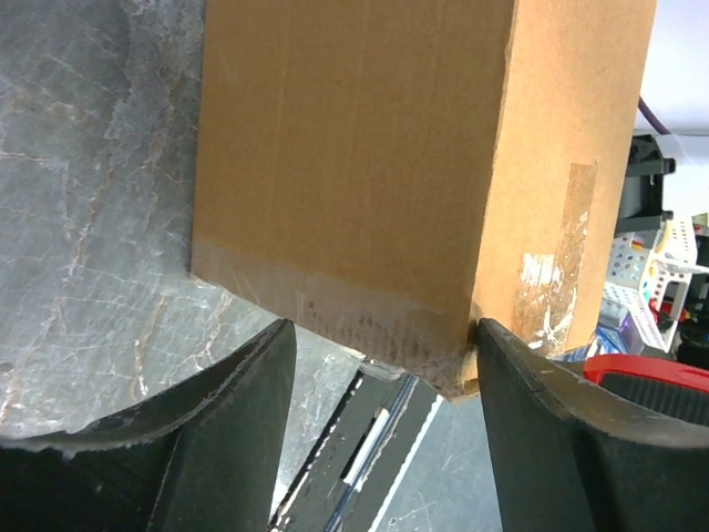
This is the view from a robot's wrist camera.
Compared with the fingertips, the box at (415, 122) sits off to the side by 0.011 m to the right.
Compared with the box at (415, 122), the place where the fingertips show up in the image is lower.
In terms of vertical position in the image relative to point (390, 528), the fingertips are further up.
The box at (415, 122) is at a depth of 0.155 m.
